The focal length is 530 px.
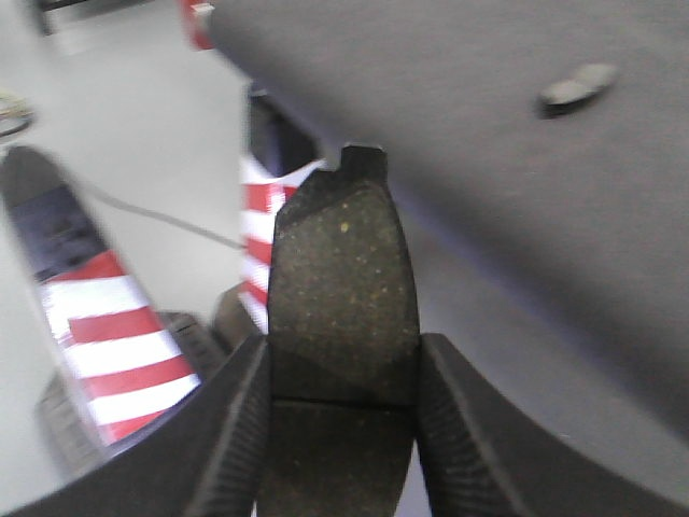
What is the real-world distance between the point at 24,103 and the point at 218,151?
0.754m

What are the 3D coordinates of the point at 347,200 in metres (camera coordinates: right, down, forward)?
(0.001, -0.009, 0.120)

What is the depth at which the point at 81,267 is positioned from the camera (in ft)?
2.498

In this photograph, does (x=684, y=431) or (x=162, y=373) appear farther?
(x=162, y=373)

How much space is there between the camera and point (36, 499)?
1.018 m

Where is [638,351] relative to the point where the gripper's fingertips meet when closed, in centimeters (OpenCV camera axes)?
(19.5, 4.3, 23.4)

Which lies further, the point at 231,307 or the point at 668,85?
the point at 231,307

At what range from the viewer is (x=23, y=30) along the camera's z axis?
2.372 meters

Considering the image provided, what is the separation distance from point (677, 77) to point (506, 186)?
0.251 m

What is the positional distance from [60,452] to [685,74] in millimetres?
1159

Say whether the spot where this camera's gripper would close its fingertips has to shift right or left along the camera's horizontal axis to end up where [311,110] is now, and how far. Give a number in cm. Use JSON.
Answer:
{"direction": "left", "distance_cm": 3.6}

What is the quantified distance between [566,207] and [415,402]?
1.181ft

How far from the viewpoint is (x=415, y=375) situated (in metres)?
0.116

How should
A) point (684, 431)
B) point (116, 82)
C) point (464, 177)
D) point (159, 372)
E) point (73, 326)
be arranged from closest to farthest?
point (684, 431)
point (464, 177)
point (73, 326)
point (159, 372)
point (116, 82)

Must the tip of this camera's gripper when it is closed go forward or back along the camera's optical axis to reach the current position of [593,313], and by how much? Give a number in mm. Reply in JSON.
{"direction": "forward", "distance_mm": 264}

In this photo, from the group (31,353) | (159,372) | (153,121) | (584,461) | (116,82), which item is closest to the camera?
(584,461)

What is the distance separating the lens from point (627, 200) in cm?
43.2

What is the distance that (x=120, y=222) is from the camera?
1.550 m

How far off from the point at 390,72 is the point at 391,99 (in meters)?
0.051

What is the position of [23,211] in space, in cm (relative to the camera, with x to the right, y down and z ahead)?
(-40.3, -3.8, 67.6)

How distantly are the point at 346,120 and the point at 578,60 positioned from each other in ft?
0.854

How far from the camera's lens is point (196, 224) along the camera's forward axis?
5.023 ft

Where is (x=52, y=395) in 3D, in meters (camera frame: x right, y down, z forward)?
(-0.597, 0.317, 1.102)

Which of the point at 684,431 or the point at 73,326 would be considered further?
the point at 73,326

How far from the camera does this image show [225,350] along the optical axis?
120.2 centimetres

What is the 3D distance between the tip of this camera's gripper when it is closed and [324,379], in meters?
0.005

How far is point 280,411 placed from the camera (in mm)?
118
